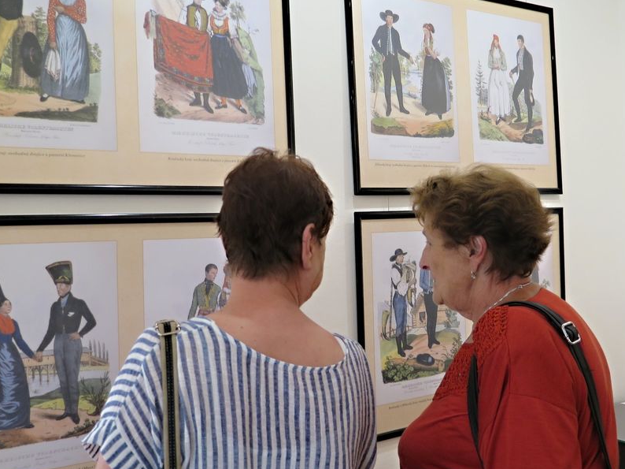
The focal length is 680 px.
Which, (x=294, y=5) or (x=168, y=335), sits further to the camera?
(x=294, y=5)

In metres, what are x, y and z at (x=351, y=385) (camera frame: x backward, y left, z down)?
(-1.07, -0.06, 0.24)

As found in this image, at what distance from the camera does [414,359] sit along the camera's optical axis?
7.32 feet

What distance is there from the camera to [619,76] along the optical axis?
2.90 meters

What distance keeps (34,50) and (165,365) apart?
1031 millimetres

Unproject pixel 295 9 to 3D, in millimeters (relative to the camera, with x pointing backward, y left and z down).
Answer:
(-2022, 51, -674)

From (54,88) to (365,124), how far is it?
3.11ft

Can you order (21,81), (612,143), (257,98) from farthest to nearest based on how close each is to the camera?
(612,143) → (257,98) → (21,81)

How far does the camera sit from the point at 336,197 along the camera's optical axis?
209 cm

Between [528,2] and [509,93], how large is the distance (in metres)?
0.39

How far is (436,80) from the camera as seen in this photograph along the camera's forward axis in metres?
2.30

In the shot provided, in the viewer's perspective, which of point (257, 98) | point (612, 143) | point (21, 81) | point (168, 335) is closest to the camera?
point (168, 335)

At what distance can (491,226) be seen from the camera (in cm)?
133

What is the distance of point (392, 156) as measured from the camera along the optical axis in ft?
7.21

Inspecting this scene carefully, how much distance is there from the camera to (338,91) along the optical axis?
2101mm

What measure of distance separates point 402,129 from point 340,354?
4.25ft

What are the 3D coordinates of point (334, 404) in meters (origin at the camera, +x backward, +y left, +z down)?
(-1.02, -0.03, 0.25)

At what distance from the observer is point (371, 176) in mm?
2149

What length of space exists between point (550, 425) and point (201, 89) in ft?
3.97

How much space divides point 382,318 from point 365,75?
770 millimetres

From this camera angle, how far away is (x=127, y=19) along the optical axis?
5.61ft

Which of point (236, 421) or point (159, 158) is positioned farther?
point (159, 158)

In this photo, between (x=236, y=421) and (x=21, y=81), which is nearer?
(x=236, y=421)
